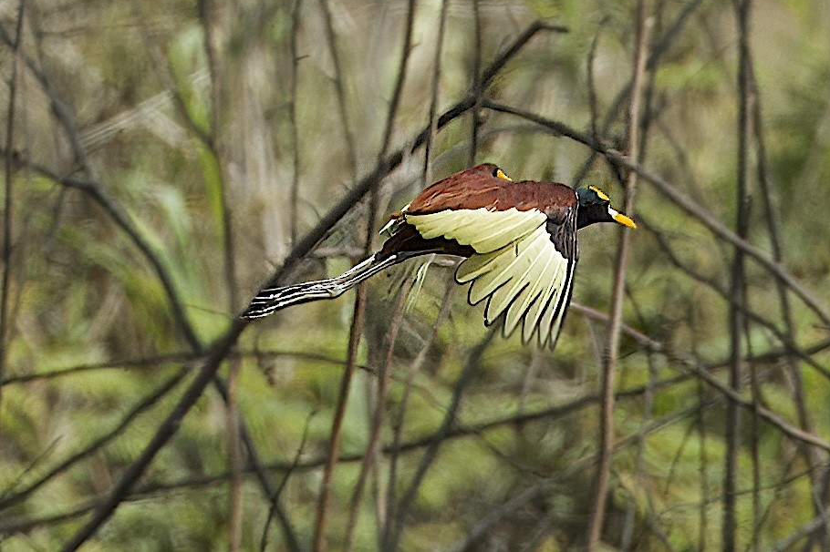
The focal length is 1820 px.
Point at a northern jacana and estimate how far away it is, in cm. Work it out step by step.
Location: (491, 246)
Edges: (253, 299), (634, 224)
Apparent span = √((634 - 253)² + (299 - 224)²) = 388 px
True span ≈ 30.0 cm
Depth = focal length · true span / apparent span = 1820 · 30.0 / 388 = 140.7 cm
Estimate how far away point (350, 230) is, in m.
1.69
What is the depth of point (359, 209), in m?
1.68
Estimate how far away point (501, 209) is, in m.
1.41
